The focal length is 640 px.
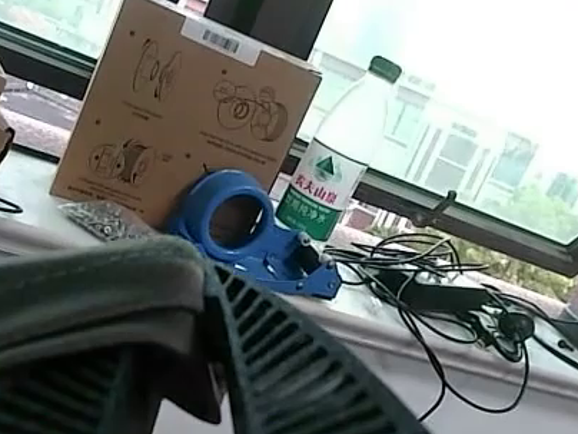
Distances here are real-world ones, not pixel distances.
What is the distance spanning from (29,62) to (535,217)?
2.694ft

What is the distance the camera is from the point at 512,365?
2.532 feet

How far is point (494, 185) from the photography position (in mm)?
1051

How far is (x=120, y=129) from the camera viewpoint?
22.82 inches

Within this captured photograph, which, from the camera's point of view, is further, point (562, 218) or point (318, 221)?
point (562, 218)

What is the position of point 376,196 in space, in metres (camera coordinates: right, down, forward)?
(0.127, -0.030, 0.948)

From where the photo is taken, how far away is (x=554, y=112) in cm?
103.2

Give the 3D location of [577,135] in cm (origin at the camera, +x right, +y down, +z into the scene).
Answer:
(45.8, -13.2, 106.4)

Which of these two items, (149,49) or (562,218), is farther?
(562,218)

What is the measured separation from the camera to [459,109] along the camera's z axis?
975 millimetres

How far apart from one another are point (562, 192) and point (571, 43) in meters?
0.25

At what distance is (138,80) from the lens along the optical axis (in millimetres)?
569

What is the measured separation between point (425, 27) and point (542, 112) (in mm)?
256

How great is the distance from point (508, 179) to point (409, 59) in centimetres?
27.8

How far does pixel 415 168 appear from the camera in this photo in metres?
0.99

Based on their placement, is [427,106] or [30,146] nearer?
[30,146]

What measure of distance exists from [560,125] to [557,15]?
17.6 centimetres

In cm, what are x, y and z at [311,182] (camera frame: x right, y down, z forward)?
(2.5, -3.8, 72.3)

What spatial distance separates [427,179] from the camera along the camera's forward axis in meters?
1.00

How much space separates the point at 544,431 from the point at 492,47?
51.7 cm

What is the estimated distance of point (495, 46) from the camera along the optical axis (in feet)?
3.12
